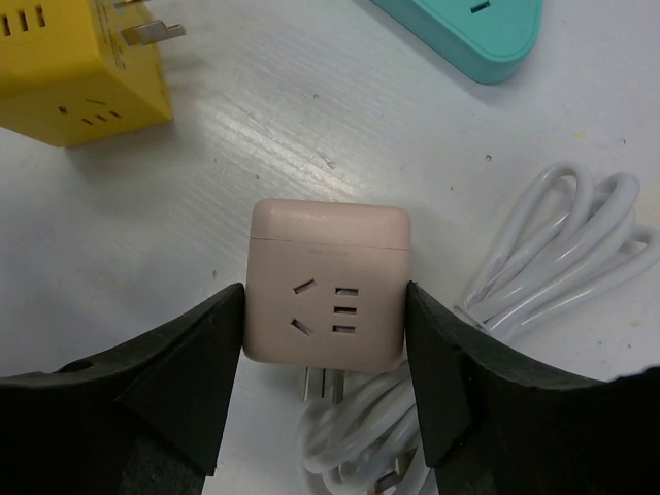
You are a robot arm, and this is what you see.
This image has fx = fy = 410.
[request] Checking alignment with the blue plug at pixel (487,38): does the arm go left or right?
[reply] right
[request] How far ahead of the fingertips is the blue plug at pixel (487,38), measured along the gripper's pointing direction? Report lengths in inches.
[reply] 3.5 inches
